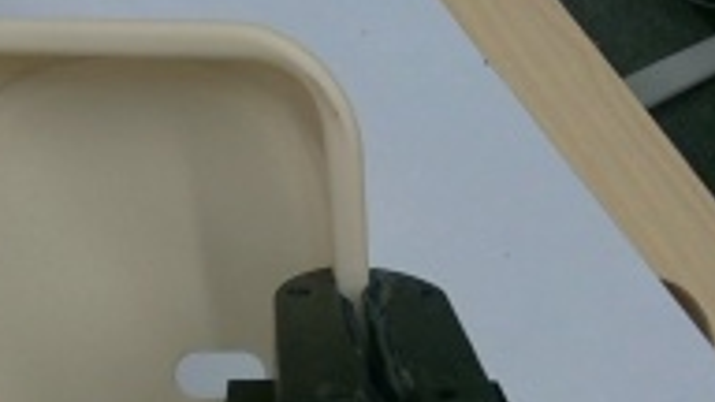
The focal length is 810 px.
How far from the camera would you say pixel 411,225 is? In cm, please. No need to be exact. roughly 32 cm
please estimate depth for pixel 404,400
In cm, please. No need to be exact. roughly 7 cm
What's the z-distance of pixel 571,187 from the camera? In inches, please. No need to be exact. roughly 14 in
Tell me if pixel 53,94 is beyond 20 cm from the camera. no
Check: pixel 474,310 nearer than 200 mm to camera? no
